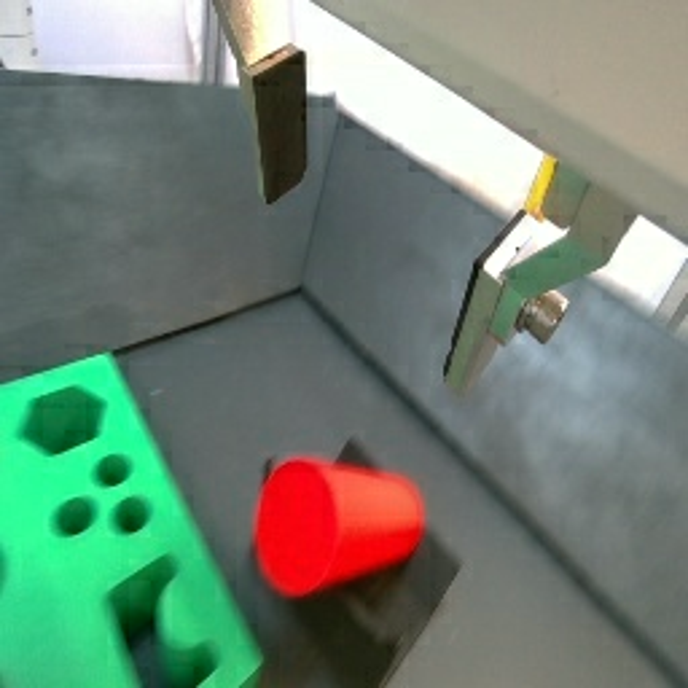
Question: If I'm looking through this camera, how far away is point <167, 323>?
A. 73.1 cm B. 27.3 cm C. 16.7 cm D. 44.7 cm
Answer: D

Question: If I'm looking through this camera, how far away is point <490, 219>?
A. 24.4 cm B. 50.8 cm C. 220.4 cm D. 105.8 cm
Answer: B

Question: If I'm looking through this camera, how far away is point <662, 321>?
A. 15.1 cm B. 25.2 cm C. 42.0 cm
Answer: C

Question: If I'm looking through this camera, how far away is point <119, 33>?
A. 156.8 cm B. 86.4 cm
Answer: B

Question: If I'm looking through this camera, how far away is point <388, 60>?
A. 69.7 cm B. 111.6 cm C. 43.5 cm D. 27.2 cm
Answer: A

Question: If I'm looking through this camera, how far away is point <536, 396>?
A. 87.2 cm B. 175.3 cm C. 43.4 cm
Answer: C

